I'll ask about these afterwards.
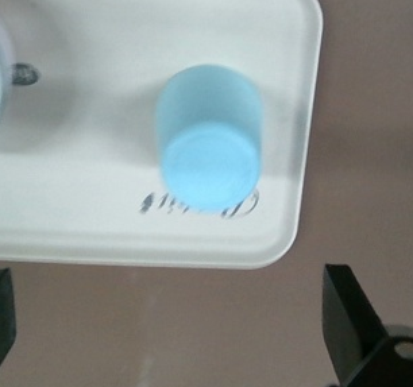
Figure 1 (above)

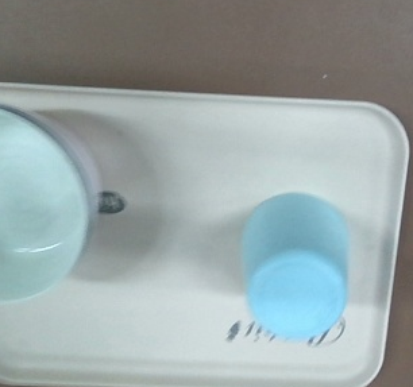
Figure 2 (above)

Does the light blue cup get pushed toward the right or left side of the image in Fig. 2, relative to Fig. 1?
Right.
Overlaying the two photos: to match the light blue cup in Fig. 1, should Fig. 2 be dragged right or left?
Left.
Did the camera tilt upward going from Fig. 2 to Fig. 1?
No.
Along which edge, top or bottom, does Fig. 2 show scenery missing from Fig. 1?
Top.
